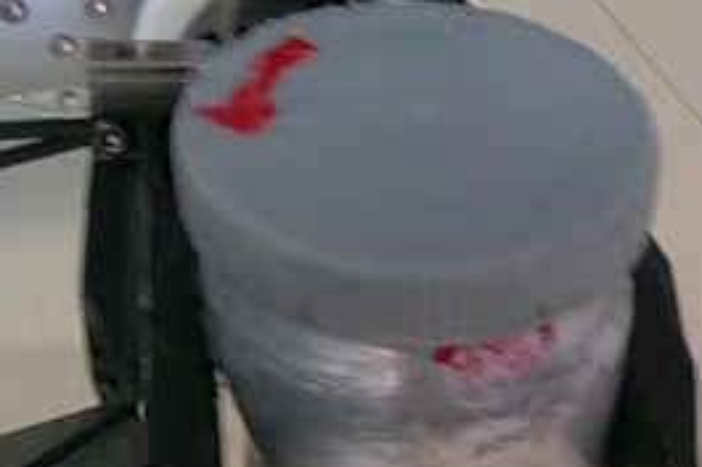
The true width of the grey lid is 4.4 centimeters.
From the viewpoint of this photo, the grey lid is 9.3 centimeters away.
